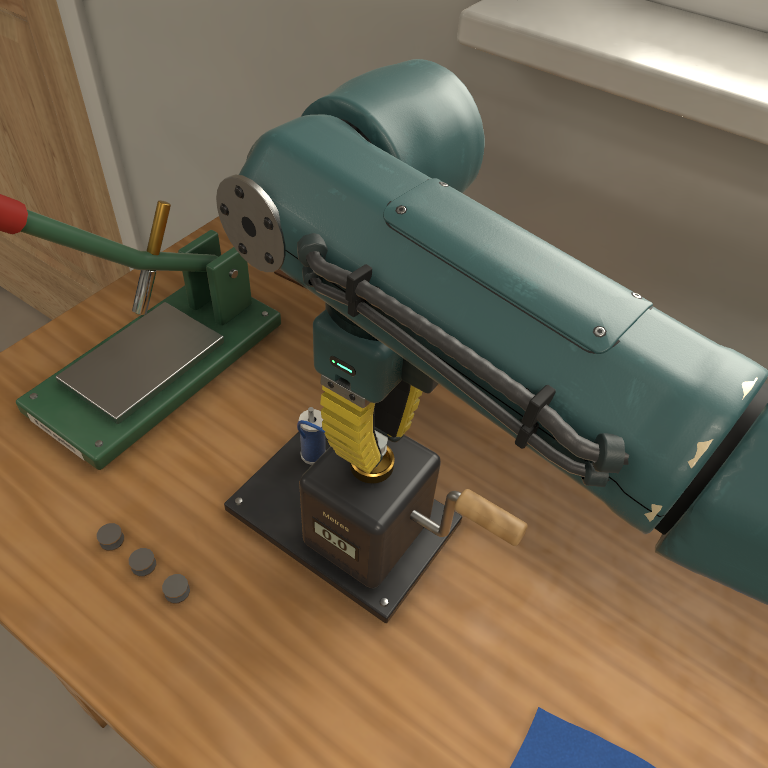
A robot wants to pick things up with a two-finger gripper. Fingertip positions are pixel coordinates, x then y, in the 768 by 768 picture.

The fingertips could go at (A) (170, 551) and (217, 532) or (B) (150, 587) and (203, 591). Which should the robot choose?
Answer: B

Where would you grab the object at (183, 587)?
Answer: [[151, 601], [201, 580]]

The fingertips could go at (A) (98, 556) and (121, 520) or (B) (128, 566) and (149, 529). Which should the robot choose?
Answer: A

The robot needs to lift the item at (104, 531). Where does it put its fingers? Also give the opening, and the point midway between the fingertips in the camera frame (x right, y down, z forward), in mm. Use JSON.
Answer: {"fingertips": [[87, 550], [134, 527]], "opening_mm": 42, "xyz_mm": [-237, 134, 602]}

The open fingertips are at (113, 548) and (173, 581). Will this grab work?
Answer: No

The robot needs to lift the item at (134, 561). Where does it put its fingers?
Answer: [[118, 575], [167, 552]]

